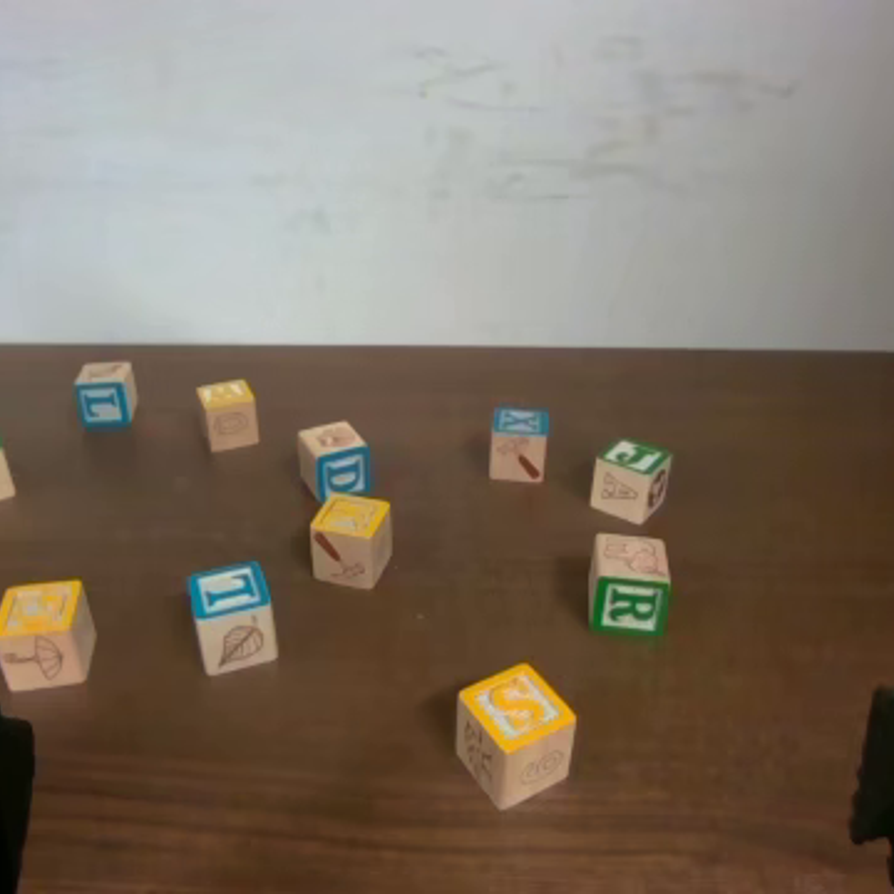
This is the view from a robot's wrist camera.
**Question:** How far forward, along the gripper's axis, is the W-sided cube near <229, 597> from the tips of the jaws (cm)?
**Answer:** 19.4 cm.

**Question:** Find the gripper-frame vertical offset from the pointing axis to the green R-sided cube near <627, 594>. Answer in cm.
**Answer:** Down 12.6 cm.

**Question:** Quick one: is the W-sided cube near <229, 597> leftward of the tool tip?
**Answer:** Yes.

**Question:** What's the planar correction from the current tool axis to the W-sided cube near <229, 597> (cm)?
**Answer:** Left 7.0 cm, then down 11.7 cm.

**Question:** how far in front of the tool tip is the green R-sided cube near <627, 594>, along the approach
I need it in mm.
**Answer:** 209 mm.

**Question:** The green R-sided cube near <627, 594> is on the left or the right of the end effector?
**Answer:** Right.

